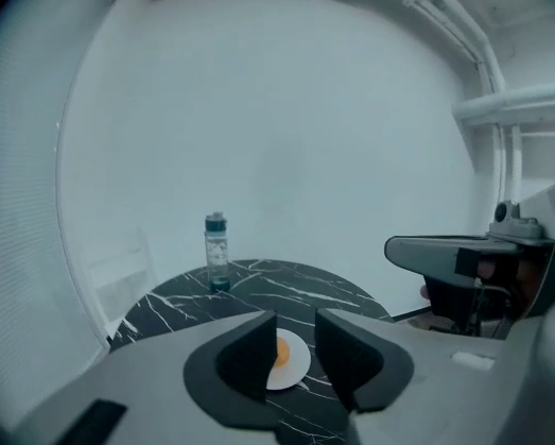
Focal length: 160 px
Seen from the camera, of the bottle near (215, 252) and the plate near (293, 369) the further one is the bottle.
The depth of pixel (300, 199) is 0.86 m.
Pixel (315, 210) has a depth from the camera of 0.88 m.
